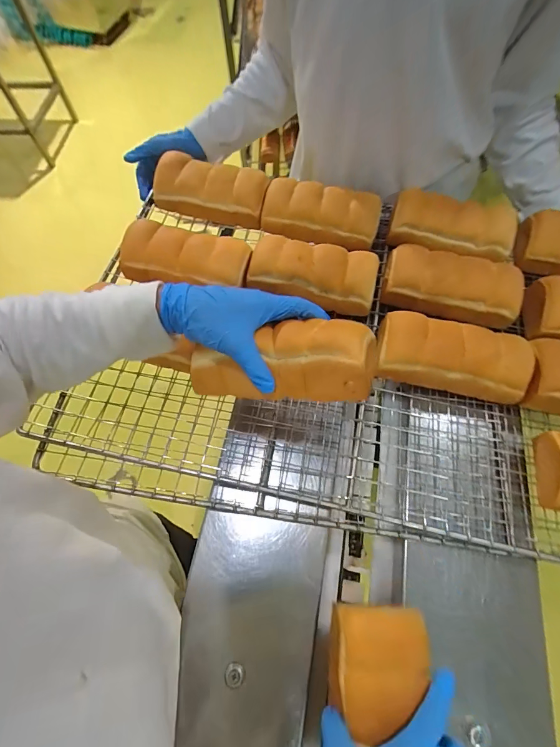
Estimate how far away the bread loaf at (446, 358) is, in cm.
48.1
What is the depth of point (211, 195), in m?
0.580
